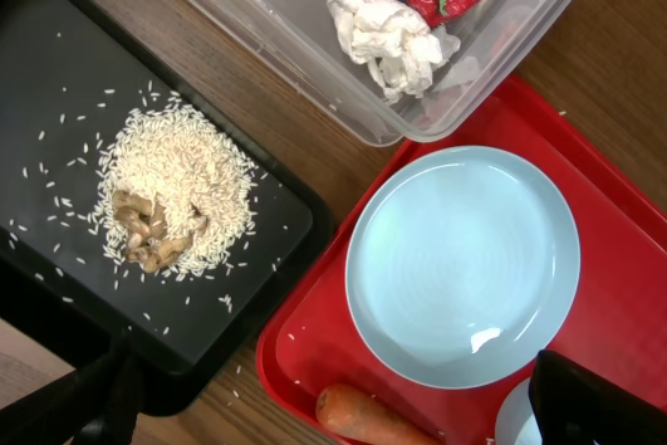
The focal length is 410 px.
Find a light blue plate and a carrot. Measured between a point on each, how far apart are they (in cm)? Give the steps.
Light blue plate: pixel (465, 255), depth ≈ 32.3 cm
Carrot: pixel (351, 414), depth ≈ 29.3 cm
Gap across the image ≈ 14.5 cm
Depth gap = 32.3 − 29.3 = 3.0 cm
Total distance = √(gap across the image² + depth gap²) = √(14.5² + 3.0²) = 14.8 cm
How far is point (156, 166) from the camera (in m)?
0.28
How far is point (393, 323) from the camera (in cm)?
32.2
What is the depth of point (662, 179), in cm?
34.3
